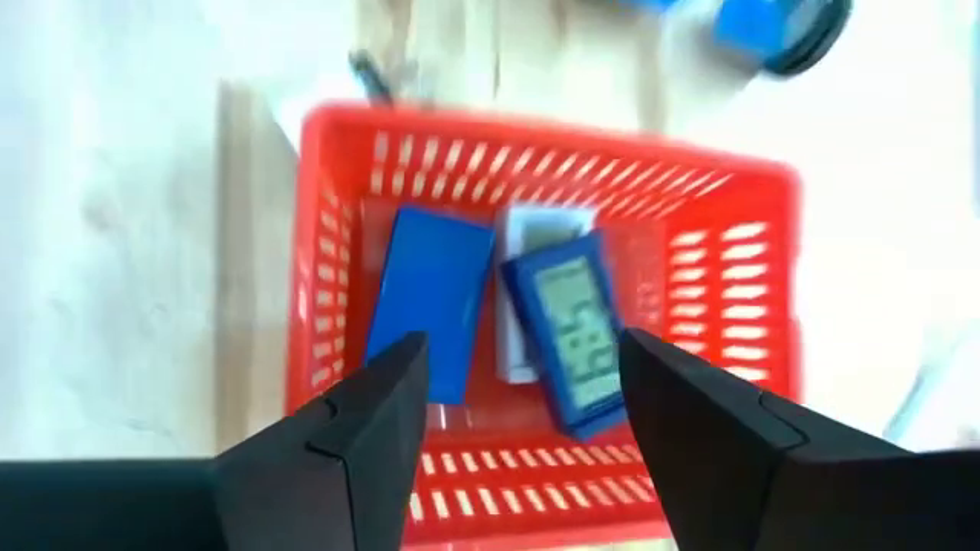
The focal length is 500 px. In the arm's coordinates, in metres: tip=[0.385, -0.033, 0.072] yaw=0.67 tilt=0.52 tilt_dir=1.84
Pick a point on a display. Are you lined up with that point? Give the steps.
Display: at (570, 329)
Where the gripper would land: (478, 347)
Offset right in the picture ≈ 0.028 m
Offset up in the picture ≈ 0.007 m
Picture right, in the arm's axes = (cos(yaw), sin(yaw)) = (cos(0.67), sin(0.67)) = (0.784, 0.621)
Picture up, in the arm's axes = (-sin(yaw), cos(yaw)) = (-0.621, 0.784)
Move = offset right × picture right + offset up × picture up = 0.028 × (0.784, 0.621) + 0.007 × (-0.621, 0.784) = (0.018, 0.023) m
Target = tip + move = (0.385, -0.033) + (0.018, 0.023) = (0.403, -0.010) m
Distance to move = √(0.018² + 0.023²) = 0.029 m
Lined up (within 0.02 m)? 0.029 ≥ 0.02, so no
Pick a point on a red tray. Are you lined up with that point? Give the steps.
Red tray: at (552, 146)
Where the gripper would land: (478, 347)
Offset right in the picture ≈ 0.013 m
Offset up in the picture ≈ 0.058 m
Picture right, in the arm's axes = (cos(yaw), sin(yaw)) = (cos(0.67), sin(0.67)) = (0.784, 0.621)
Picture up, in the arm's axes = (-sin(yaw), cos(yaw)) = (-0.621, 0.784)
Move = offset right × picture right + offset up × picture up = 0.013 × (0.784, 0.621) + 0.058 × (-0.621, 0.784) = (-0.026, 0.054) m
Target = tip + move = (0.385, -0.033) + (-0.026, 0.054) = (0.359, 0.021) m
Distance to move = √((-0.026)² + 0.054²) = 0.060 m
Lined up (within 0.02 m)? 0.060 ≥ 0.02, so no
